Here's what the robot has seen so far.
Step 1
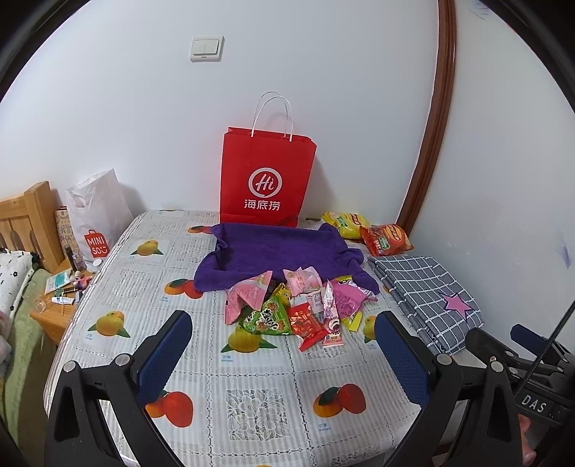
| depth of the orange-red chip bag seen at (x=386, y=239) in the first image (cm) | 62.5 |
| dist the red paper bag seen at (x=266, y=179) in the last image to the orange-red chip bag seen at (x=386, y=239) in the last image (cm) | 39.9 |
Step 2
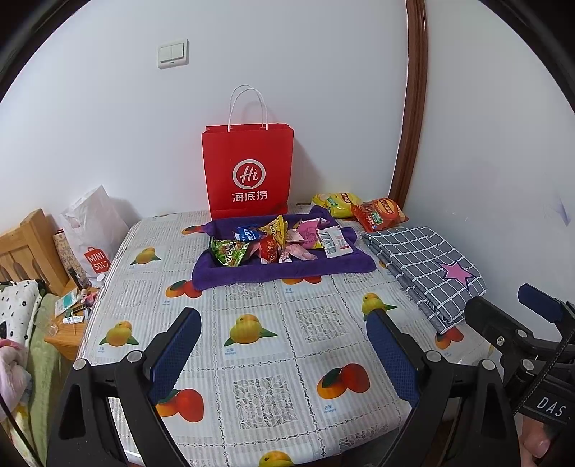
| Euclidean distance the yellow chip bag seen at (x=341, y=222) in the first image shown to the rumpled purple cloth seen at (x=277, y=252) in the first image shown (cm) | 24.0 |
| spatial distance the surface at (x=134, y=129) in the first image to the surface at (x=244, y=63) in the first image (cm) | 38.0 |
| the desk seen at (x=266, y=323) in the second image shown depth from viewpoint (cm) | 36.4 |
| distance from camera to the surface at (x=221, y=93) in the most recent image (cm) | 48.5 |
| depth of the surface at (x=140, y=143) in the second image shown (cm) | 50.3 |
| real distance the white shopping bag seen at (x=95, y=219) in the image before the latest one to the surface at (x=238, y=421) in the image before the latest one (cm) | 62.4 |
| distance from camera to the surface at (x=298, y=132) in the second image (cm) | 61.1 |
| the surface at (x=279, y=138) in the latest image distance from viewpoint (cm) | 49.2 |
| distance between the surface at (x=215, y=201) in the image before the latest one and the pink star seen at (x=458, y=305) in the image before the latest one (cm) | 77.7 |
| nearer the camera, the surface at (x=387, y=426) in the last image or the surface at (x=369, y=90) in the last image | surface at (x=387, y=426) in the last image |
